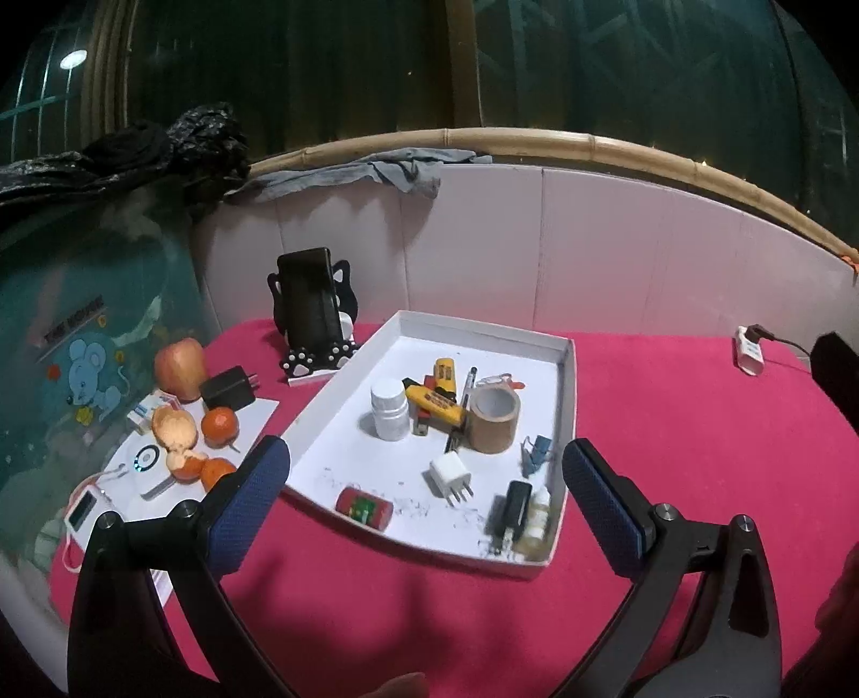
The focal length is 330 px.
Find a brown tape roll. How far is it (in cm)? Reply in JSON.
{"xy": [493, 421], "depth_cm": 28.0}
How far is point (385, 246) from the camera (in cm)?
45.6
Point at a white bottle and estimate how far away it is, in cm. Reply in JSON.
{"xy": [390, 408], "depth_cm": 30.2}
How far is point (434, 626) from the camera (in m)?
0.174
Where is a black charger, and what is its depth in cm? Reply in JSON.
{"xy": [512, 508], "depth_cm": 22.8}
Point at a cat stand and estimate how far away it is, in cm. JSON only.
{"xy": [311, 317], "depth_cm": 40.7}
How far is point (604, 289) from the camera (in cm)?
44.3
